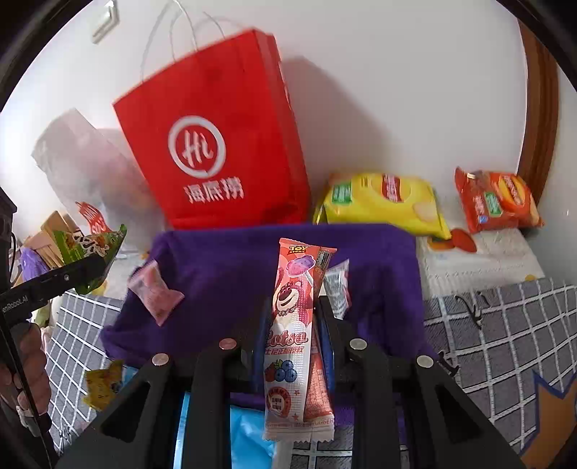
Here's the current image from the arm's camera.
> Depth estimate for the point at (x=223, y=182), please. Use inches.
about 10.7 inches
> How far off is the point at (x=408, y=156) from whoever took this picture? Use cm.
about 31.7 centimetres
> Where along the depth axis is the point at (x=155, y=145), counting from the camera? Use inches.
about 9.4 inches
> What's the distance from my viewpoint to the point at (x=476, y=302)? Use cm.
about 17.4 centimetres
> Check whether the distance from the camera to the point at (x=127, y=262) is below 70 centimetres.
yep
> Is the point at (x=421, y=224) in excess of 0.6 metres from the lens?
nope
